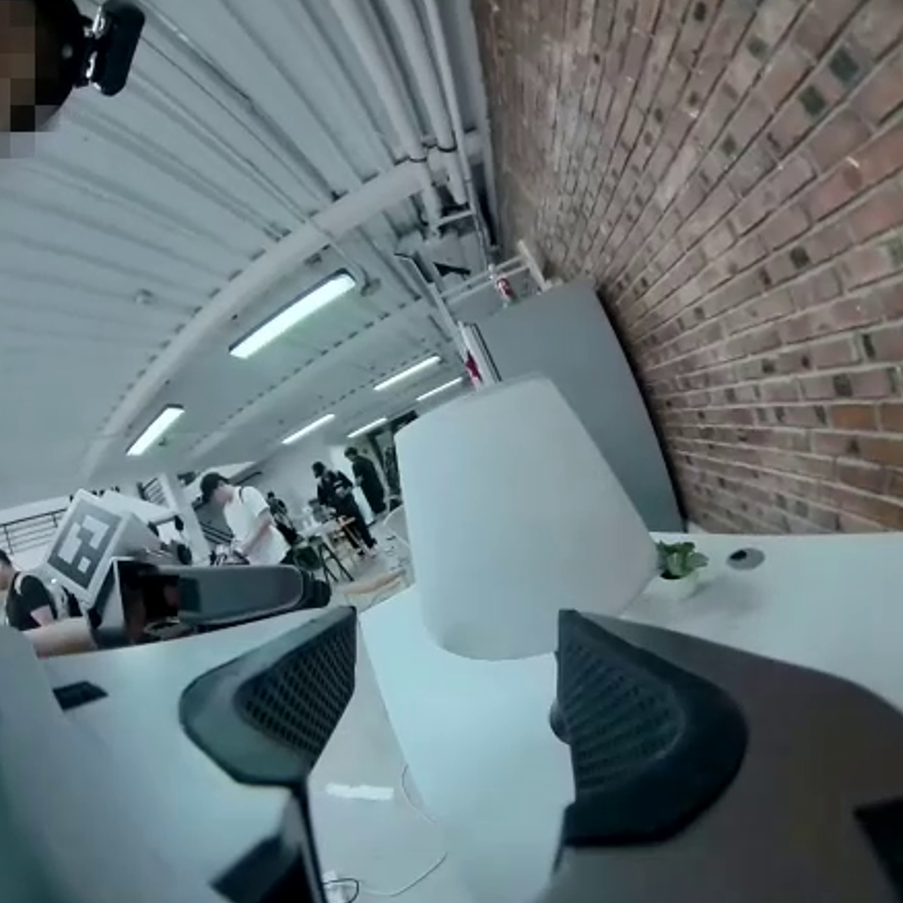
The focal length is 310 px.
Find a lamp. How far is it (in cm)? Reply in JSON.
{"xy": [516, 522], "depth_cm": 18.8}
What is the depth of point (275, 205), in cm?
155.2
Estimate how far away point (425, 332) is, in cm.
380.8
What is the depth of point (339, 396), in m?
3.95
